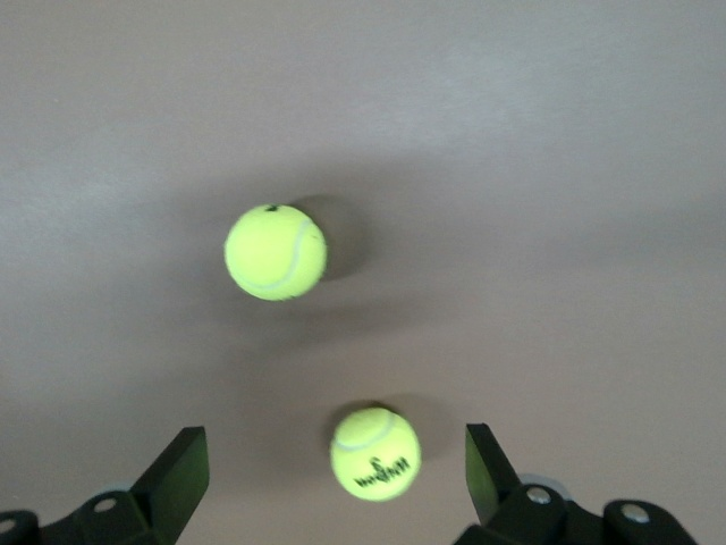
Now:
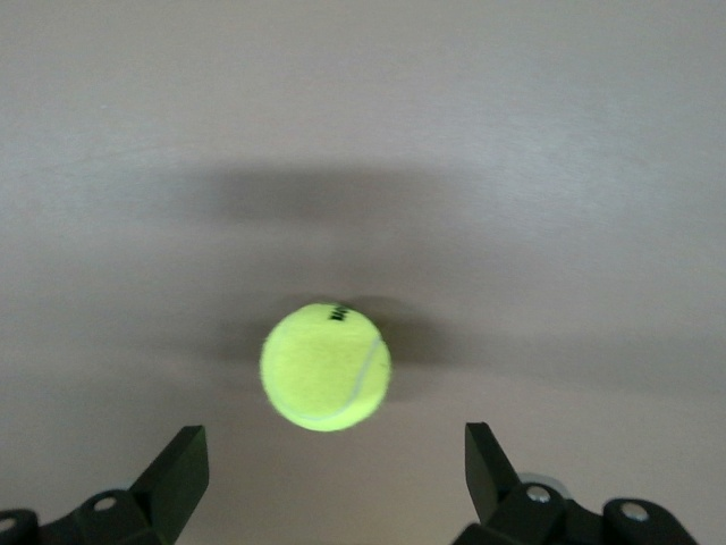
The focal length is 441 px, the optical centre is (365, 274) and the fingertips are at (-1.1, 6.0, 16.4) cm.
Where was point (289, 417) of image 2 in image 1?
[254, 293]
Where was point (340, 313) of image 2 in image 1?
[274, 207]
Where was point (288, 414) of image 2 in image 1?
[253, 291]
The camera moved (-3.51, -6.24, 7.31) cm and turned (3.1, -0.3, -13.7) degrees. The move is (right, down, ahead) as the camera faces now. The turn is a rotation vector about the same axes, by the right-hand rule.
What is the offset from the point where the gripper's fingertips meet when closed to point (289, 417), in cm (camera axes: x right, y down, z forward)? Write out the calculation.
Match in image 1: (254, 293)
Lens distortion: small
Corrected for the turn = (254, 293) rotated by (-3.1, 0.3, 13.7) degrees = (252, 290)
Shift in y = 290 - 417 = -127 px
Pixels from centre = 290 - 274 = 16 px
Depth = (focal length * move down - pixels from centre * move ahead) / shift = (441 * (-6.24) - 16 * 7.31) / (-127) = (-2751.84 - 116.96) / (-127) = -2868.8 / (-127) = 22.6 cm
Right of the camera = (x - centre x) * depth / focal length = (289 - 365) * 22.6 / 441 = -3.9 cm
Down from the camera = (y - centre y) * depth / focal length = (417 - 274) * 22.6 / 441 = 7.3 cm
Offset = (right, down, depth) - fingertips = (-3.9, 7.3, 22.6) - (-1.1, 6.0, 16.4) = (-2.8, 1.3, 6.2) cm
If I closed now, would that point be between the fingertips? no
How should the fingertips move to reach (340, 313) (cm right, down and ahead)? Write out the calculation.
Match in image 1: (274, 207)
Lens distortion: small
Corrected for the turn = (274, 207) rotated by (-3.1, 0.3, 13.7) degrees = (293, 212)
Shift in y = 212 - 313 = -101 px
Pixels from centre = 212 - 274 = -62 px
Depth = (focal length * move down - pixels from centre * move ahead) / shift = (441 * (-6.24) - (-62) * 7.31) / (-101) = (-2751.84 - (-453.22)) / (-101) = -2298.62 / (-101) = 22.8 cm
Right of the camera = (x - centre x) * depth / focal length = (340 - 365) * 22.8 / 441 = -1.3 cm
Down from the camera = (y - centre y) * depth / focal length = (313 - 274) * 22.8 / 441 = 2.0 cm
Offset = (right, down, depth) - fingertips = (-1.3, 2.0, 22.8) - (-1.1, 6.0, 16.4) = (-0.2, -4.0, 6.4) cm
If I closed now, would that point be between the fingertips? no
